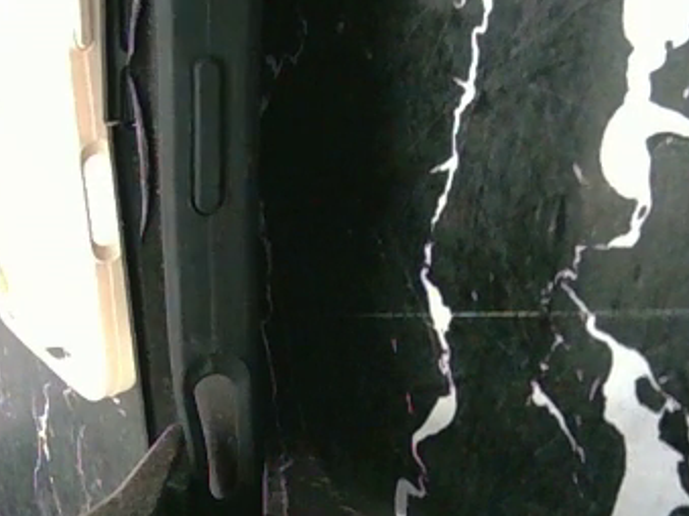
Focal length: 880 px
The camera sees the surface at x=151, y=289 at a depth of 18.9 cm.
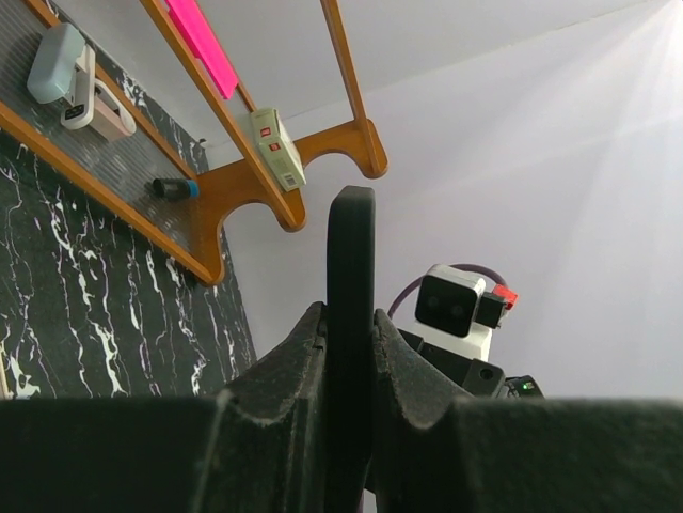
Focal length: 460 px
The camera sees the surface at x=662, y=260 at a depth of 74.5 cm.
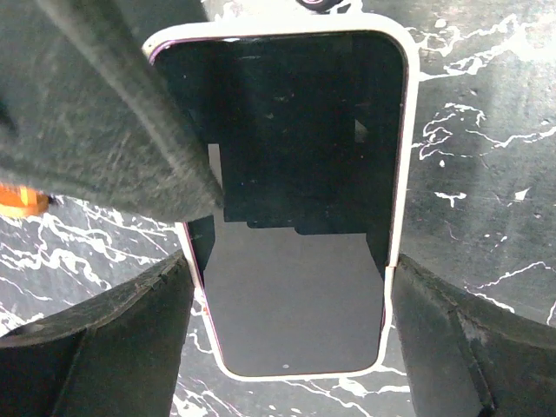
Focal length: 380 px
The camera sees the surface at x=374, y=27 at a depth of 9.1 cm.
